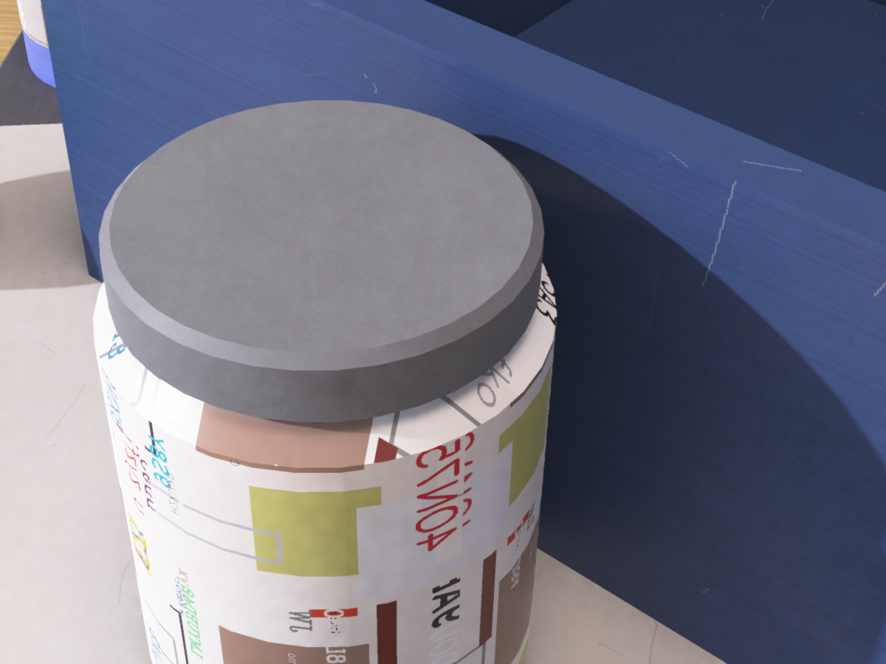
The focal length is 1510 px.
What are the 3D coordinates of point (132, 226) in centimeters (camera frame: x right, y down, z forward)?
(-5.2, -1.8, 25.6)

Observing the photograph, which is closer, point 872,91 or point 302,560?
point 302,560

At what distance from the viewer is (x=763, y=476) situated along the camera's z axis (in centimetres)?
29.3

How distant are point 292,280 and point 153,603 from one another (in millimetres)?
81

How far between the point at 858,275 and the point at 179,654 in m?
0.145

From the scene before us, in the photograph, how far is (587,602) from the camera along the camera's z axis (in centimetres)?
34.2

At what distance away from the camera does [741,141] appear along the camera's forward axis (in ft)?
0.882

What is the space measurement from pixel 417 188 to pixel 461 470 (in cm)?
5.1

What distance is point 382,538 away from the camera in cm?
25.5

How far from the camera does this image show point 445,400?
24.7 centimetres

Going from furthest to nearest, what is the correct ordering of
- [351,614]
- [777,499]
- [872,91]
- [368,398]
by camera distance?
[872,91] → [777,499] → [351,614] → [368,398]

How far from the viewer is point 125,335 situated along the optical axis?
250 mm

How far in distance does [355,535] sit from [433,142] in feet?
0.243

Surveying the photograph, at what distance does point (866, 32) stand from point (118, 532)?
32.5cm

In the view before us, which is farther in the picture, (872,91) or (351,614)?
(872,91)

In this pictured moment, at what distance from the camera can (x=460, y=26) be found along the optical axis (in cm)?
29.8

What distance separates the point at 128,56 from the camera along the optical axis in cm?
36.0

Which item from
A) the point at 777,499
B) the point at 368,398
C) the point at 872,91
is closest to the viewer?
the point at 368,398

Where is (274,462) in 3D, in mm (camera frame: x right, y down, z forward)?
(-27, 21, 242)

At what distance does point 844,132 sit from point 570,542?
20.5 centimetres

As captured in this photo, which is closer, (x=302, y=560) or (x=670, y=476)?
(x=302, y=560)

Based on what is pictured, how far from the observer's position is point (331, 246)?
0.830ft

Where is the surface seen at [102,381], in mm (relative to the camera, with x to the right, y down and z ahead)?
(-60, 9, 265)
